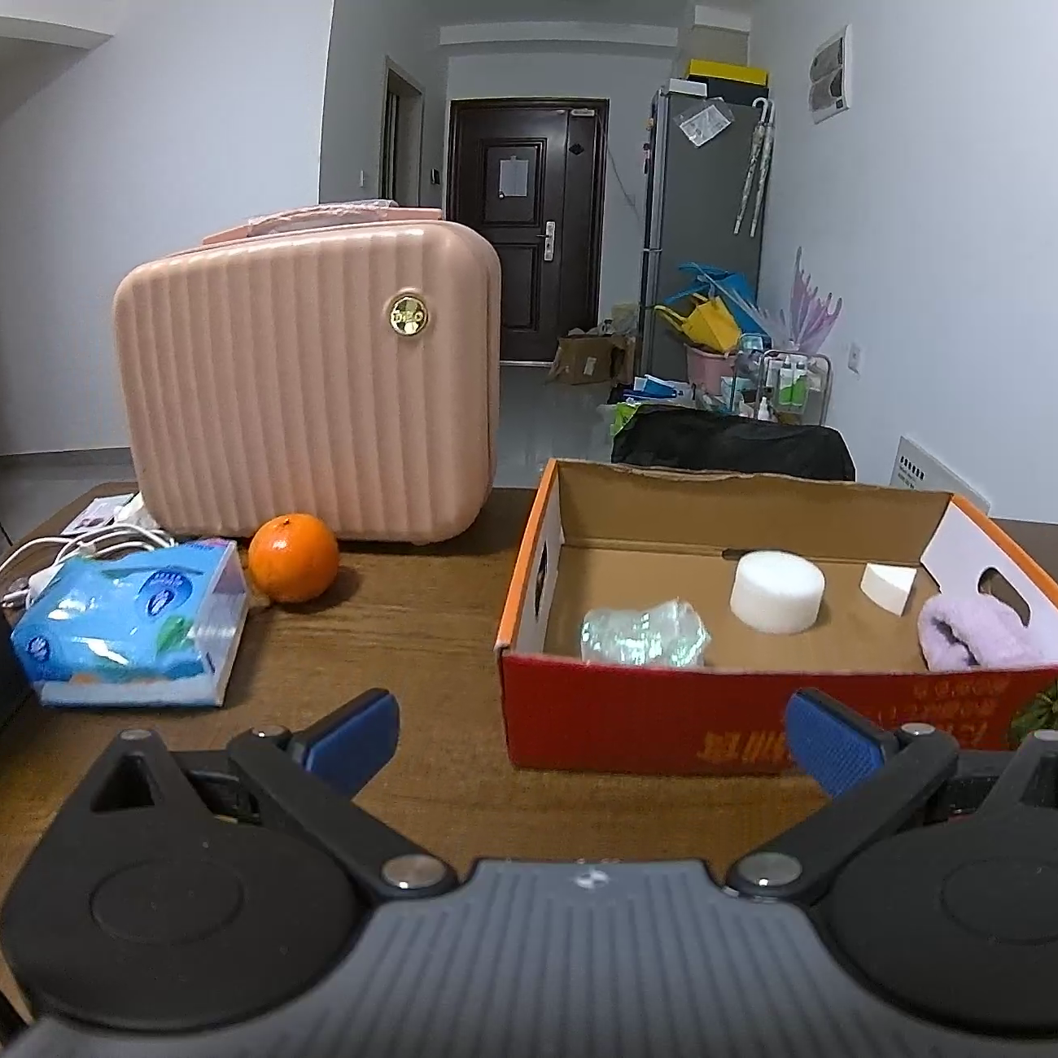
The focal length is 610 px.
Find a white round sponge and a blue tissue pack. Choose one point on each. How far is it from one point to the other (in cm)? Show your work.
White round sponge: pixel (777, 591), depth: about 36.7 cm
Blue tissue pack: pixel (130, 627), depth: about 25.8 cm
Gap across the image: about 36.5 cm
Depth gap = 36.7 - 25.8 = 10.9 cm
Distance = sqrt(gap across the image^2 + depth gap^2) = sqrt(36.5^2 + 10.9^2) = 38.1 cm
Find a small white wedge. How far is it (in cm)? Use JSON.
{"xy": [889, 588], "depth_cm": 40.4}
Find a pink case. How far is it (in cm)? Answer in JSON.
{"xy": [305, 400], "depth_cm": 37.9}
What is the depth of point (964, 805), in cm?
8.1
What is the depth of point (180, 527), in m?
0.418
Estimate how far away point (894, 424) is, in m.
1.485
